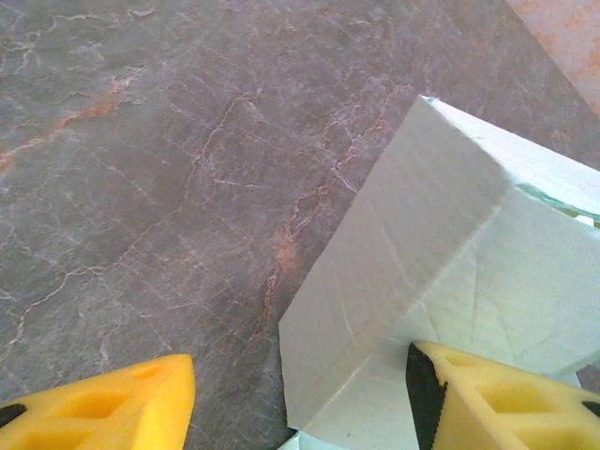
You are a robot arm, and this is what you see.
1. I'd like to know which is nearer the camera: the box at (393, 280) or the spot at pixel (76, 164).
the box at (393, 280)
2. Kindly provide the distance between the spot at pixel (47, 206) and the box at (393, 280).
about 11.9 cm
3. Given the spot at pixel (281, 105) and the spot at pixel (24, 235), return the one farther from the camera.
the spot at pixel (281, 105)
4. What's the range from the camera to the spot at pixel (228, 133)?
about 18.0 cm
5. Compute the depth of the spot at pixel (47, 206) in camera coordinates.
about 12.8 cm
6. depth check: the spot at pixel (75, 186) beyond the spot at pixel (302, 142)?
no
